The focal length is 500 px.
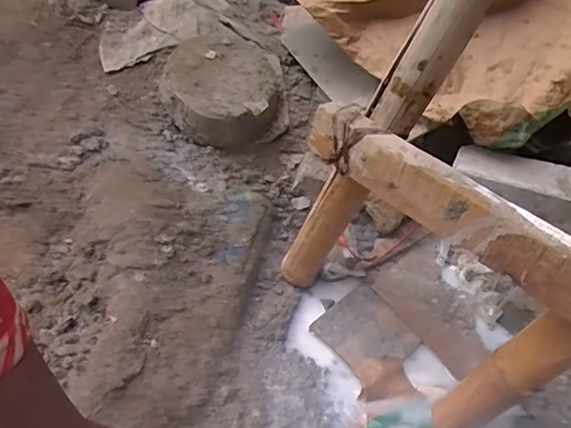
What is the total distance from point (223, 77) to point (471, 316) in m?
0.55

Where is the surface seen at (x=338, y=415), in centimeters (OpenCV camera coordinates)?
(7.0, 26.8, 66.0)

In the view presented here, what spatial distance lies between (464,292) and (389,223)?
158 mm

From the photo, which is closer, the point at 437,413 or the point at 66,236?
the point at 437,413

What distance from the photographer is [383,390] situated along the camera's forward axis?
0.68 m

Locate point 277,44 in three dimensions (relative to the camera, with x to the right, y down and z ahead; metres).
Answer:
(-0.018, -0.354, 1.040)

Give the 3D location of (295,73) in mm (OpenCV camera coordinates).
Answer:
(19, -282, 1000)

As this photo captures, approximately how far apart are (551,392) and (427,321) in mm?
187

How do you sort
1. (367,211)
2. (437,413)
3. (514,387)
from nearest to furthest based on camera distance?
1. (514,387)
2. (437,413)
3. (367,211)

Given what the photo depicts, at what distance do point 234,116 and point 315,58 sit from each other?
266mm

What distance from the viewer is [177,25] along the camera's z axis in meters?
0.96

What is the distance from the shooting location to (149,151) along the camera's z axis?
809mm

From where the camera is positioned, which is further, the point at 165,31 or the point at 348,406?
the point at 165,31

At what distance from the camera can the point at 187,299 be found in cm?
67.9

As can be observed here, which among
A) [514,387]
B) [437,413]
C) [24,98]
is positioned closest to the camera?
[514,387]

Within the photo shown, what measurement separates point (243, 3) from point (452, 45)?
70.0 centimetres

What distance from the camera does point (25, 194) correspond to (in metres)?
0.82

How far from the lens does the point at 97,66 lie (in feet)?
3.18

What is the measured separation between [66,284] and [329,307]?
1.233ft

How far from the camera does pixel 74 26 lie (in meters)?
1.02

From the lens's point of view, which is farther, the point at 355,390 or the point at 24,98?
the point at 24,98

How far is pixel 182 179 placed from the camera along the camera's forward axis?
0.80 meters

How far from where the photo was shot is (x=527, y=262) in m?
0.45
